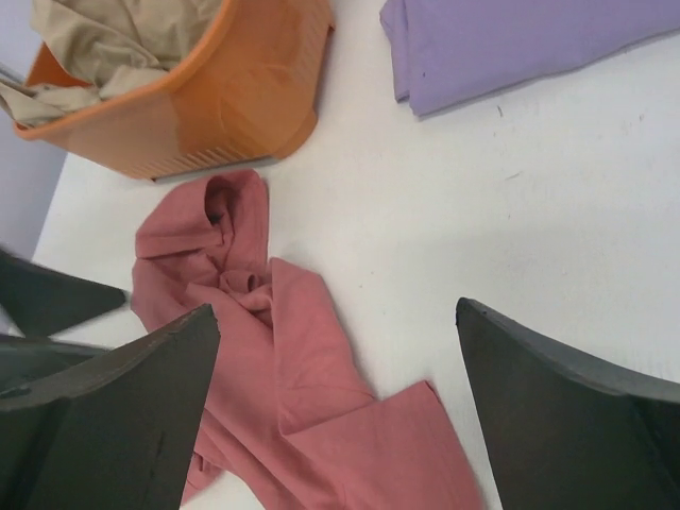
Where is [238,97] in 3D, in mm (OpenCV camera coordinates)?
(-94, -152, 391)

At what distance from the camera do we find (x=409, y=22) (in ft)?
1.441

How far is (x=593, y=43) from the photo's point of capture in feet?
1.142

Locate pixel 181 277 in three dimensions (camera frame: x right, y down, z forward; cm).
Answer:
(-17.8, 2.1, 47.1)

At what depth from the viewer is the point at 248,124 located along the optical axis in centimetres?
42.5

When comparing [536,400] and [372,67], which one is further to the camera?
[372,67]

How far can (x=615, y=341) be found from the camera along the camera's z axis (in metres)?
0.278

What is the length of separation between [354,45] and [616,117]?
0.306 metres

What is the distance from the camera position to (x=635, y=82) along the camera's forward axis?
33.7 cm

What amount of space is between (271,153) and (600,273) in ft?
1.137

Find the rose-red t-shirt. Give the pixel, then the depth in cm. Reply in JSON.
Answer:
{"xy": [287, 383], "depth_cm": 36.4}

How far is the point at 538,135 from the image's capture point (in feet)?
1.177

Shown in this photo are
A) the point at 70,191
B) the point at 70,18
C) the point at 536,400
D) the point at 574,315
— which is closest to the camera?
the point at 536,400

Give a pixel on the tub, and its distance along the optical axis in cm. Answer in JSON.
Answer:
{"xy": [213, 96], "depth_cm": 37.6}

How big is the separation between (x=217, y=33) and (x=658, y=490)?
14.74 inches

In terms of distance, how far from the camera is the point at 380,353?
359mm

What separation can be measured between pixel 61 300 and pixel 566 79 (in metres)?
0.451

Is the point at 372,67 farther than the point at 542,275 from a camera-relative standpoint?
Yes

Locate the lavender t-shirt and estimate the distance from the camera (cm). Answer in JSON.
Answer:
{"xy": [510, 43], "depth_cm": 37.2}

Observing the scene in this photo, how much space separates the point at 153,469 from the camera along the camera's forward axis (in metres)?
0.098
